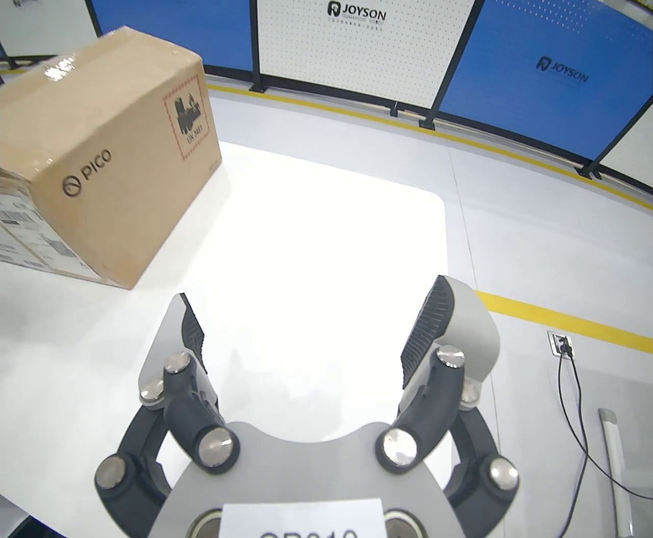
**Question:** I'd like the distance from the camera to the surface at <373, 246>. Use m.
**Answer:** 0.387 metres.

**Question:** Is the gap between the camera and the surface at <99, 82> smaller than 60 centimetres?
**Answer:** Yes.

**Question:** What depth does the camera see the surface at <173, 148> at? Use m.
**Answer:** 0.337 metres.

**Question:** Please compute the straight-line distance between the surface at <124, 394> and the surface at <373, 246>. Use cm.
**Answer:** 35.4 centimetres.

